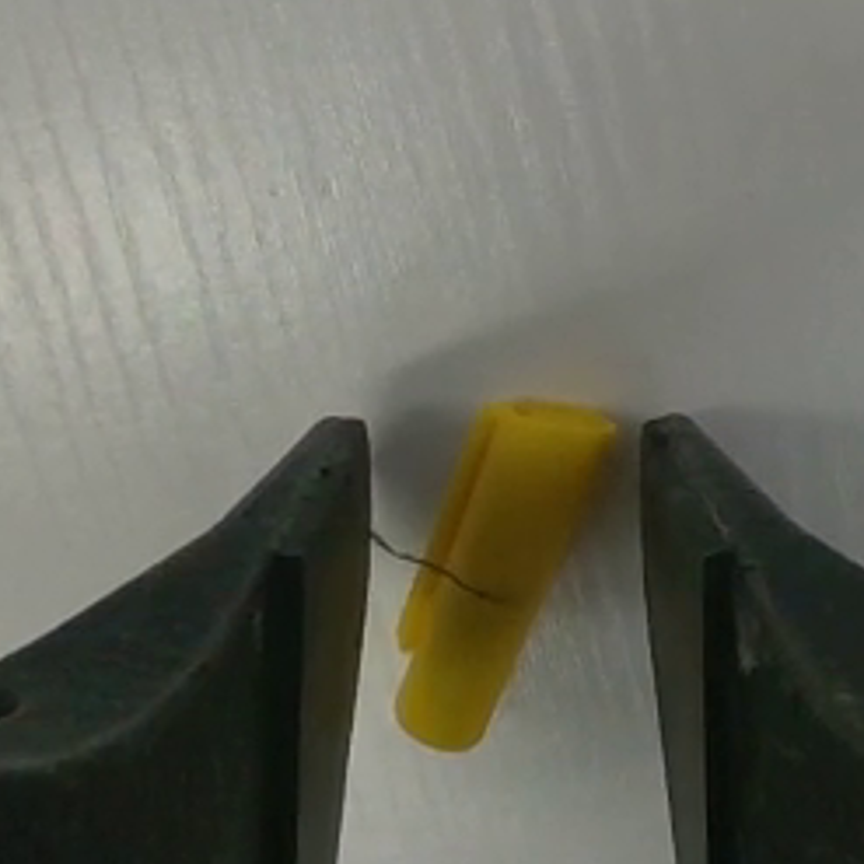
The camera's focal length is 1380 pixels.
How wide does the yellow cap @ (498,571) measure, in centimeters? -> My estimate is 1.4 cm.
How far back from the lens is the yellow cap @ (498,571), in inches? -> 5.9 in.
